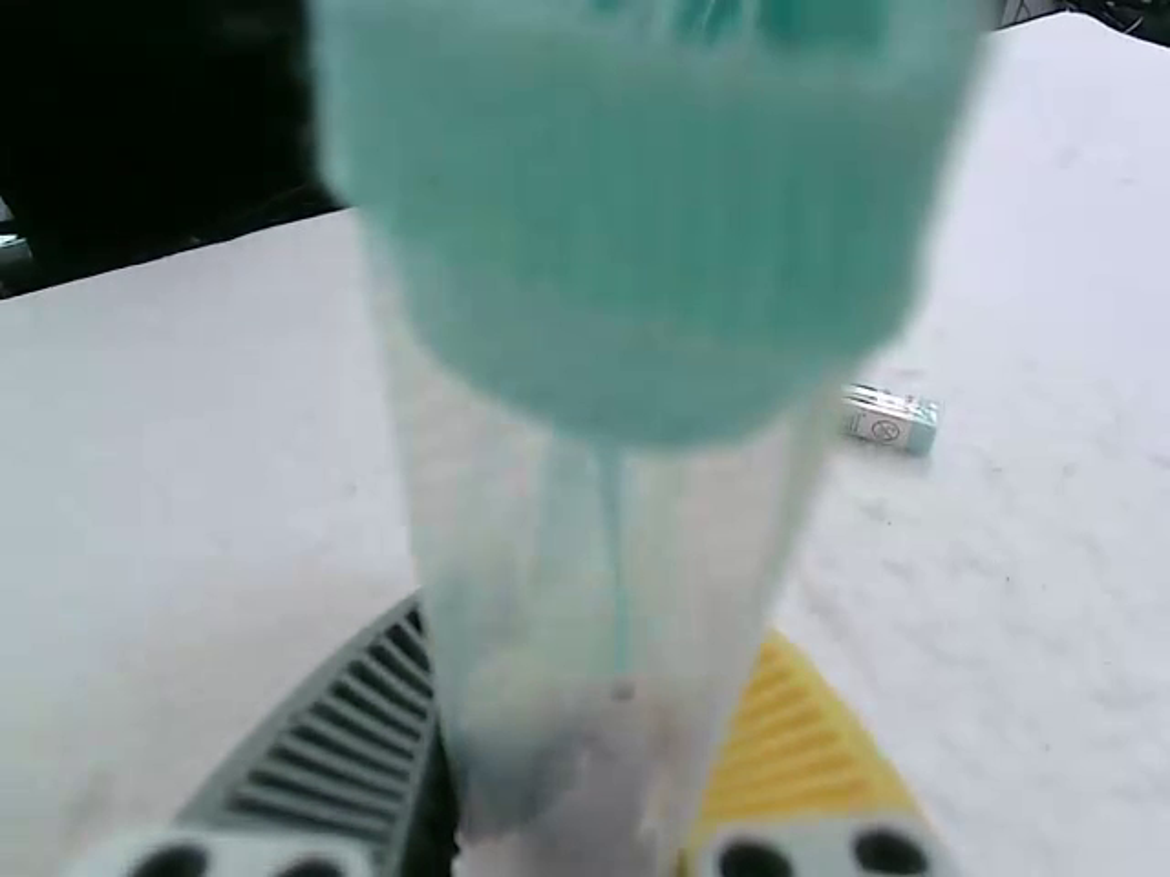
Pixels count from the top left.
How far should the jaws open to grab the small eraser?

2.0 cm

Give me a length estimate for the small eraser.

3.3 cm

